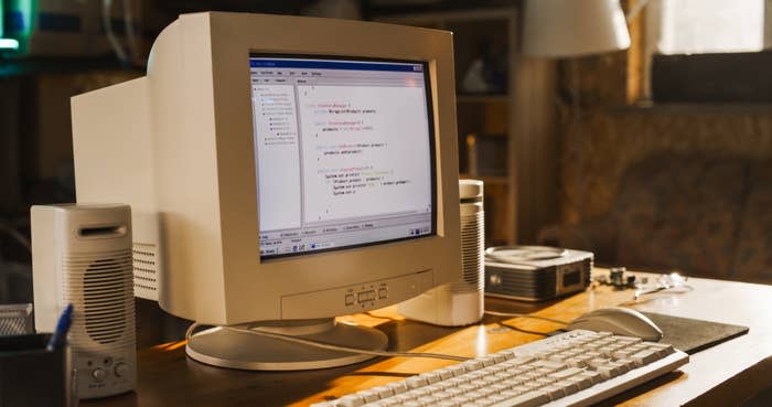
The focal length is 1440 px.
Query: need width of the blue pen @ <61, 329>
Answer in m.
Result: Roughly 0.01 meters.
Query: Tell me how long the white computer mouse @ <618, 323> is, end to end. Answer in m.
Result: Roughly 0.11 meters.
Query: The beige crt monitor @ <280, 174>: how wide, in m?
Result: Roughly 0.41 meters.
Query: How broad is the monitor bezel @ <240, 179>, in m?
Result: Roughly 0.35 meters.
